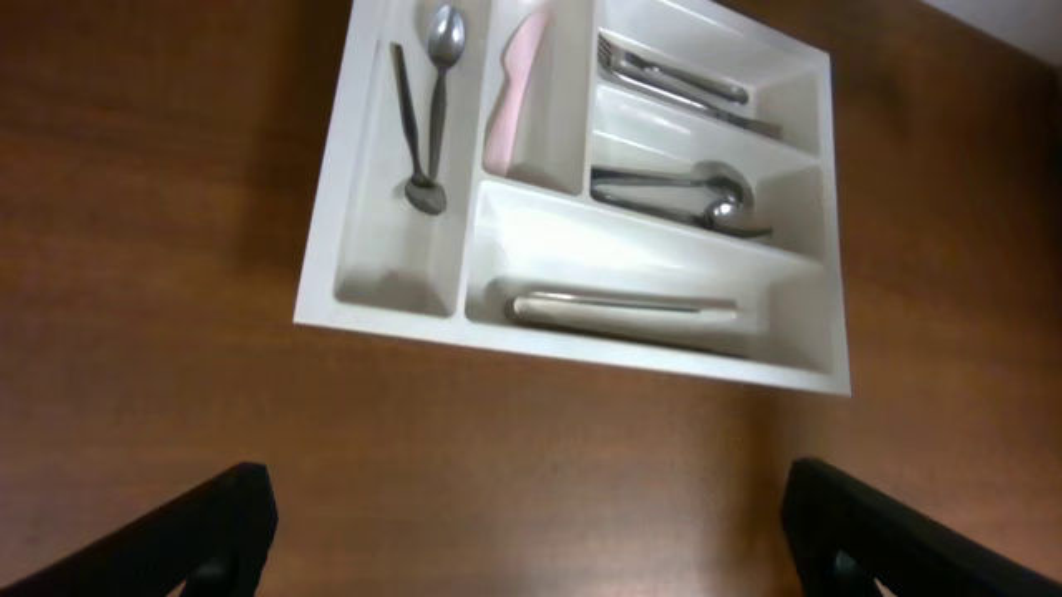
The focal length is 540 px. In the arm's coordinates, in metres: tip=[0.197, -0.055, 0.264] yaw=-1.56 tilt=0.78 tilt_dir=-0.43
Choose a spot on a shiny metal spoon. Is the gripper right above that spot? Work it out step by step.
Shiny metal spoon: pixel (443, 27)
Spot straight below the gripper: (362, 441)
Gap right in the image ≈ 0.032 m
Gap up in the image ≈ 0.298 m
Image right, in the arm's axes = (cos(yaw), sin(yaw)) = (cos(-1.56), sin(-1.56)) = (0.011, -1.000)
Image up, in the arm's axes = (-sin(yaw), cos(yaw)) = (1.000, 0.011)
Move = gap right × image right + gap up × image up = 0.032 × (0.011, -1.000) + 0.298 × (1.000, 0.011) = (0.298, -0.029) m
New position = tip + move = (0.197, -0.055) + (0.298, -0.029) = (0.495, -0.084) m
Length of the move = √(0.298² + (-0.029)²) = 0.299 m
Lined up (within 0.02 m)? 0.299 ≥ 0.02, so no
